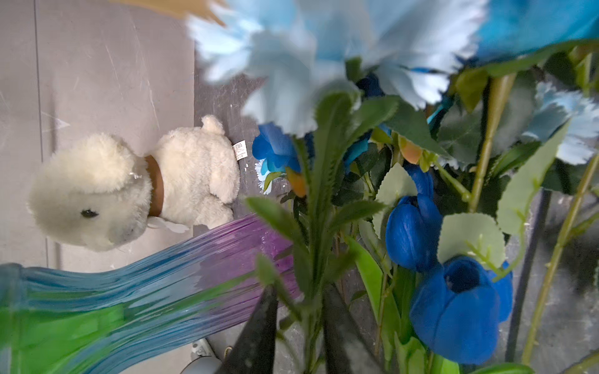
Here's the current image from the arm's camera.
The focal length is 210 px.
From the look of it, the spot at pixel x=163, y=187 is 27.3 centimetres from the camera.
The spot at pixel x=205, y=275 and the spot at pixel x=125, y=290 differ in depth, and the closer of them is the spot at pixel x=125, y=290.
The camera depth at the spot at pixel x=448, y=257 is 9.8 centimetres.
